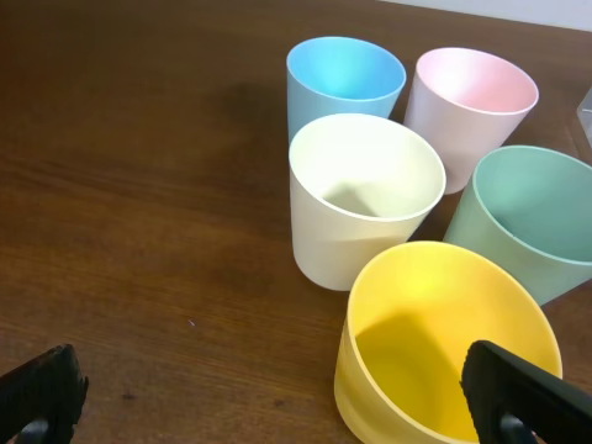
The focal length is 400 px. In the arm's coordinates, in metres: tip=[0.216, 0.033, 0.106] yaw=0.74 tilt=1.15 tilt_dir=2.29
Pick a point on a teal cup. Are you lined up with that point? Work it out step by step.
Teal cup: at (545, 217)
Going straight down, the gripper lands: below the image
Gap right in the image ≈ 0.160 m
Gap up in the image ≈ 0.118 m
Image right, in the arm's axes = (cos(yaw), sin(yaw)) = (cos(0.74), sin(0.74)) = (0.738, 0.674)
Image up, in the arm's axes = (-sin(yaw), cos(yaw)) = (-0.674, 0.738)
Move = gap right * image right + gap up * image up = 0.160 * (0.738, 0.674) + 0.118 * (-0.674, 0.738) = (0.039, 0.195) m
Goal = tip + move = (0.216, 0.033) + (0.039, 0.195) = (0.255, 0.228) m
Distance to move = sqrt(0.039^2 + 0.195^2) = 0.199 m
Lined up (within 0.02 m)? 0.199 >= 0.02, so no
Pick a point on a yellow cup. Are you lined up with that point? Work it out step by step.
Yellow cup: at (437, 300)
Going straight down, the gripper lands: below the image
Gap right in the image ≈ 0.078 m
Gap up in the image ≈ 0.057 m
Image right, in the arm's axes = (cos(yaw), sin(yaw)) = (cos(0.74), sin(0.74)) = (0.738, 0.674)
Image up, in the arm's axes = (-sin(yaw), cos(yaw)) = (-0.674, 0.738)
Move = gap right * image right + gap up * image up = 0.078 * (0.738, 0.674) + 0.057 * (-0.674, 0.738) = (0.019, 0.095) m
Goal = tip + move = (0.216, 0.033) + (0.019, 0.095) = (0.235, 0.128) m
Distance to move = sqrt(0.019^2 + 0.095^2) = 0.097 m
Lined up (within 0.02 m)? 0.097 >= 0.02, so no
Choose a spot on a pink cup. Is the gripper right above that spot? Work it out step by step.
Pink cup: at (475, 94)
Going straight down, the gripper lands: below the image
Gap right in the image ≈ 0.145 m
Gap up in the image ≈ 0.222 m
Image right, in the arm's axes = (cos(yaw), sin(yaw)) = (cos(0.74), sin(0.74)) = (0.738, 0.674)
Image up, in the arm's axes = (-sin(yaw), cos(yaw)) = (-0.674, 0.738)
Move = gap right * image right + gap up * image up = 0.145 * (0.738, 0.674) + 0.222 * (-0.674, 0.738) = (-0.043, 0.262) m
Goal = tip + move = (0.216, 0.033) + (-0.043, 0.262) = (0.173, 0.295) m
Distance to move = sqrt((-0.043)^2 + 0.262^2) = 0.266 m
Lined up (within 0.02 m)? 0.266 >= 0.02, so no
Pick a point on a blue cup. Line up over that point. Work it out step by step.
Blue cup: at (345, 74)
Going straight down, the gripper lands: below the image
Gap right in the image ≈ 0.050 m
Gap up in the image ≈ 0.231 m
Image right, in the arm's axes = (cos(yaw), sin(yaw)) = (cos(0.74), sin(0.74)) = (0.738, 0.674)
Image up, in the arm's axes = (-sin(yaw), cos(yaw)) = (-0.674, 0.738)
Move = gap right * image right + gap up * image up = 0.050 * (0.738, 0.674) + 0.231 * (-0.674, 0.738) = (-0.119, 0.204) m
Goal = tip + move = (0.216, 0.033) + (-0.119, 0.204) = (0.097, 0.237) m
Distance to move = sqrt((-0.119)^2 + 0.204^2) = 0.236 m
Lined up to begin with (within 0.02 m)? 0.236 >= 0.02, so no
